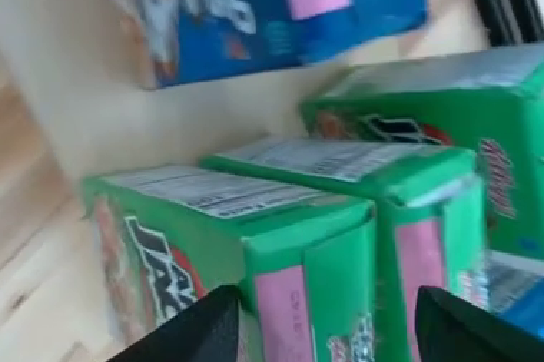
With respect to the gripper tips, the lateral displacement of the green carton @ 254,311 is 1.7 cm left.
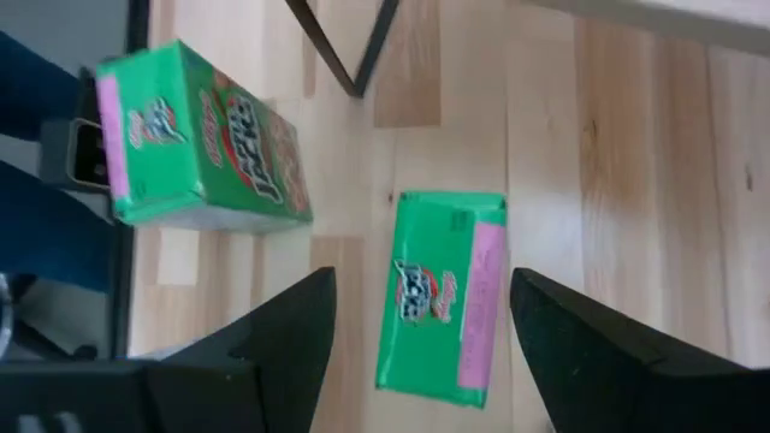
With respect to the gripper tips, the lateral displacement of the green carton @ 440,307 is 0.7 cm right.
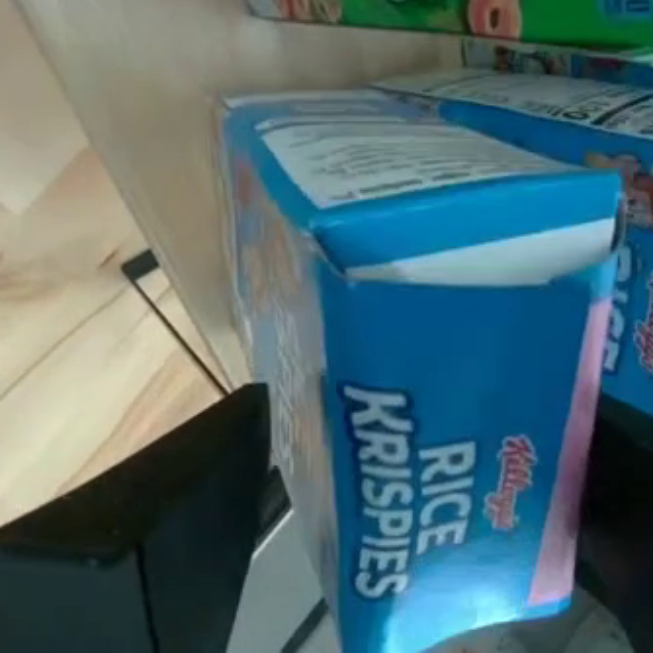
With respect to the gripper tips, the lateral displacement of the shelf board @ 159,128 is 6.3 cm left.
